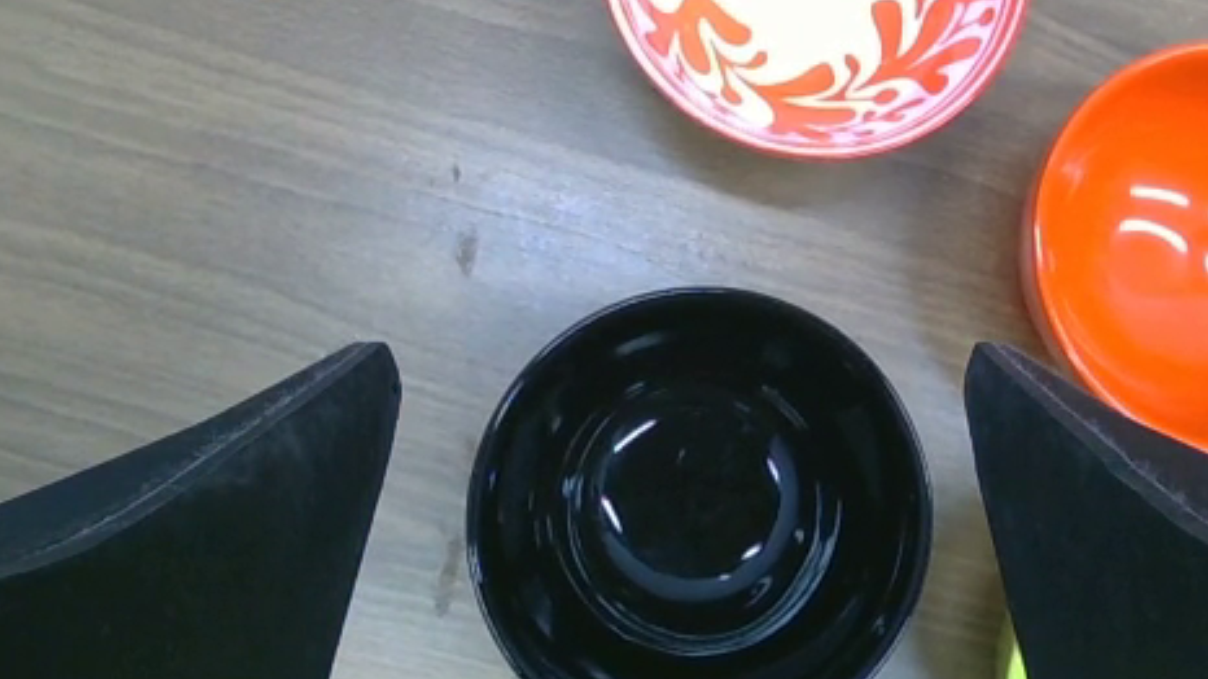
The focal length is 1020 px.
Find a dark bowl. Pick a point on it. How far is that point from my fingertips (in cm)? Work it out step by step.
Where the fingertips would meet: pixel (678, 371), depth ≈ 14.9 cm
Dark bowl: pixel (701, 514), depth ≈ 28.6 cm
Forward = object depth - fingertip depth = 28.6 - 14.9 = 13.7 cm
Right of the fingertips ≈ 0.0 cm
Down from the fingertips ≈ 5.8 cm
Distance = √(forward² + right² + down²) = √(13.7² + 0.0² + 5.8²) = 14.9 cm
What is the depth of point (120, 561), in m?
0.082
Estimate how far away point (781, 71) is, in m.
0.304
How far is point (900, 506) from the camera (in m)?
0.255
